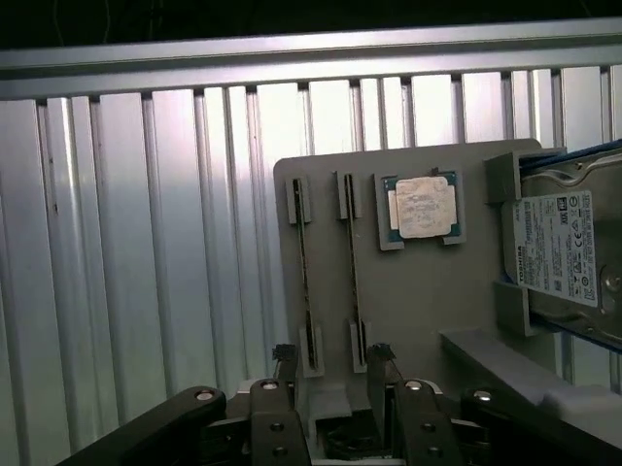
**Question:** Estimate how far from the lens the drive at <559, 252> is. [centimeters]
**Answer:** ~22 centimeters.

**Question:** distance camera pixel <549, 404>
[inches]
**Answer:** ~7 inches.

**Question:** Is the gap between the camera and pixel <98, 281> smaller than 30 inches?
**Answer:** Yep.

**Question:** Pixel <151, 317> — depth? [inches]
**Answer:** ~12 inches.

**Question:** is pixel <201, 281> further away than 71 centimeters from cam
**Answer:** Nope.

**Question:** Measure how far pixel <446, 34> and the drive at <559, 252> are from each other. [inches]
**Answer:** ~7 inches.

